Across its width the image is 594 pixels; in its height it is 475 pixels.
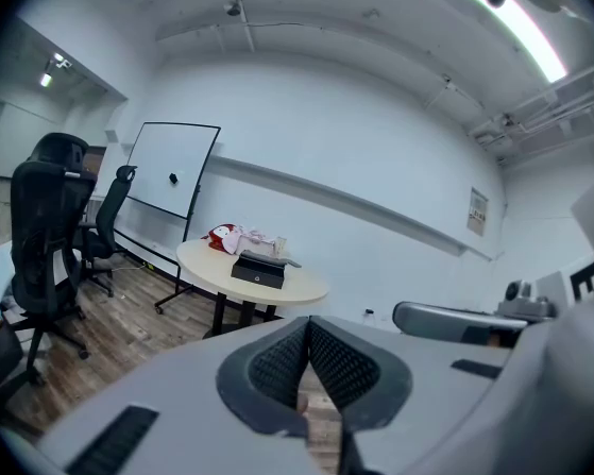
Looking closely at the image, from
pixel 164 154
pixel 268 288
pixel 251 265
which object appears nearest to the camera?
pixel 268 288

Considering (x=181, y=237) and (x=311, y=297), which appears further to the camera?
(x=181, y=237)

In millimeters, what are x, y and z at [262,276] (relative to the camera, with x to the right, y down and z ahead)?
(-146, 169, 673)

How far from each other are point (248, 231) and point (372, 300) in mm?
1342

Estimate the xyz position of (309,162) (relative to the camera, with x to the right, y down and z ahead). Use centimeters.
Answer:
(10.8, -66.5, 132.5)

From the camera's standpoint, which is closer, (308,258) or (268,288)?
(268,288)

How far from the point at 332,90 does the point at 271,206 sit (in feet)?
4.492

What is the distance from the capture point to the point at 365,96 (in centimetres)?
126.0

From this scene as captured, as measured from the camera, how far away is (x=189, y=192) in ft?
4.038

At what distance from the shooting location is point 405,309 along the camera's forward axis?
108mm

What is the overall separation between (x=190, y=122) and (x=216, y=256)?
159.6 cm

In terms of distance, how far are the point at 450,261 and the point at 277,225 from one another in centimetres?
196.1

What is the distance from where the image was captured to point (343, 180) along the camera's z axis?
1.320 metres

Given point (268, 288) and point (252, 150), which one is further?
point (252, 150)

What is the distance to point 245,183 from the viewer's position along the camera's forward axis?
4.871 feet

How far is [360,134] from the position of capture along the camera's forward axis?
1291 millimetres

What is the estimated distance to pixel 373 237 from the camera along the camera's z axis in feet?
4.676

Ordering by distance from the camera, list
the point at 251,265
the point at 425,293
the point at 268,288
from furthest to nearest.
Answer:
the point at 425,293 > the point at 251,265 > the point at 268,288

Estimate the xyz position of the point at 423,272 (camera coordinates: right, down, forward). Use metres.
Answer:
(1.341, 0.382, 1.409)

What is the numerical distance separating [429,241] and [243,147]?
2098 mm

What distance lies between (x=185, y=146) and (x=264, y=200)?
0.923 meters

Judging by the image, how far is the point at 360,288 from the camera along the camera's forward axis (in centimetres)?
146.0

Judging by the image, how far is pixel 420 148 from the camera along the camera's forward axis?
126.8cm
